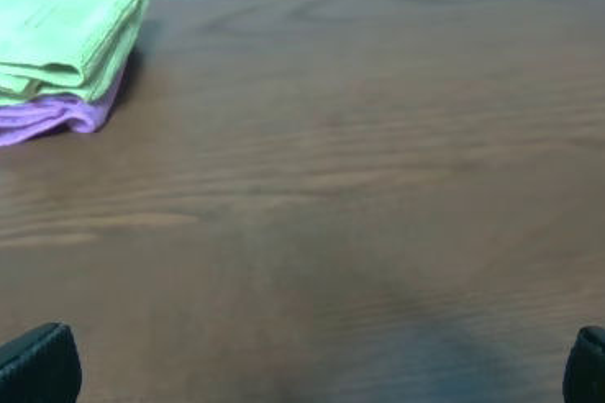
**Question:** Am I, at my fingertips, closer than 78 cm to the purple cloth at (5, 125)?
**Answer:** yes

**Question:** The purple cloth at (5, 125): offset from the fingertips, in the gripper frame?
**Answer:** left 23.3 cm, down 7.4 cm, forward 29.8 cm

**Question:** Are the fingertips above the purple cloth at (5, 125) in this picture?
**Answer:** no

